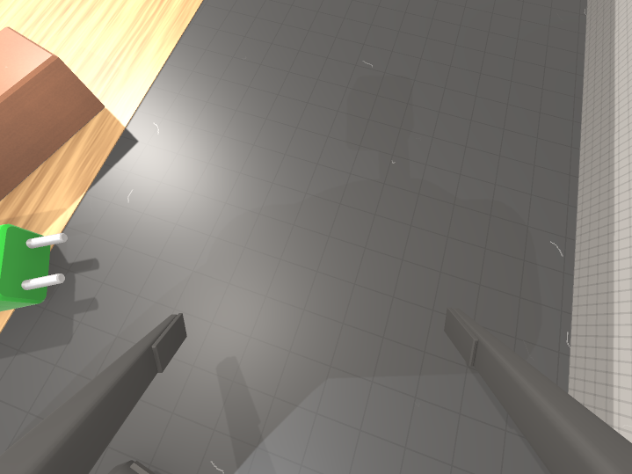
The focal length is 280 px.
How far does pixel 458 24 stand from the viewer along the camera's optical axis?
0.188m

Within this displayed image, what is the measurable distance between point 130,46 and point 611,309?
0.405 m

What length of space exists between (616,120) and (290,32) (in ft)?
1.094

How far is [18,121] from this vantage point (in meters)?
0.134

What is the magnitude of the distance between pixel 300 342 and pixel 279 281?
29mm

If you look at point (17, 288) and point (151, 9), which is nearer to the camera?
point (17, 288)

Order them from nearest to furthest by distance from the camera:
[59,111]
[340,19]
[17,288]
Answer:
[17,288]
[59,111]
[340,19]

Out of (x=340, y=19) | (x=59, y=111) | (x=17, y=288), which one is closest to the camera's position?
(x=17, y=288)

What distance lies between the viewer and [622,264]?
0.229 m

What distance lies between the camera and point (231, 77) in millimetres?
173

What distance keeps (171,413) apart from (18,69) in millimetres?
170

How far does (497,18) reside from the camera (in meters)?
0.190

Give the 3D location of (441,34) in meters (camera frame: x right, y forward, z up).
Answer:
(0.083, 0.185, 0.134)

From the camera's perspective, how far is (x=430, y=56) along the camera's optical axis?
179mm

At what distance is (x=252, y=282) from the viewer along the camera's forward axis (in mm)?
133

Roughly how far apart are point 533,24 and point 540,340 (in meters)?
0.205

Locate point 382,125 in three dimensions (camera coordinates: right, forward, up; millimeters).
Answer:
(39, 162, 65)

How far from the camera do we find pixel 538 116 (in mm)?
165

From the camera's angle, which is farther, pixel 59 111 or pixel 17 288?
pixel 59 111

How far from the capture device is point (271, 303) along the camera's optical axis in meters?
0.130

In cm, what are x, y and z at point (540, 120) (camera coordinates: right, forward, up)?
(13.1, 16.4, 6.8)

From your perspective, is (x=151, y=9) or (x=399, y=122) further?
(x=151, y=9)

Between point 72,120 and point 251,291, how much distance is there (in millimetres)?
137
